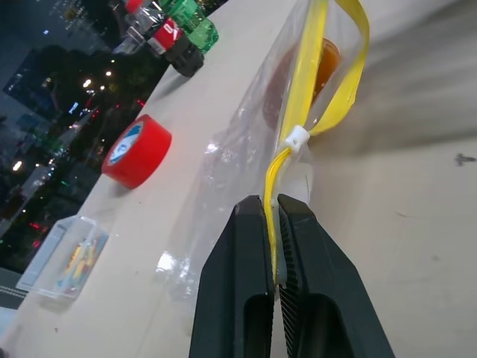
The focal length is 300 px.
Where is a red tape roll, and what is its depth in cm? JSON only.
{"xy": [138, 152], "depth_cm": 39.8}
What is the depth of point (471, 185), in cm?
12.8
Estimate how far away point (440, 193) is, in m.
0.14
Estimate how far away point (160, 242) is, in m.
0.29
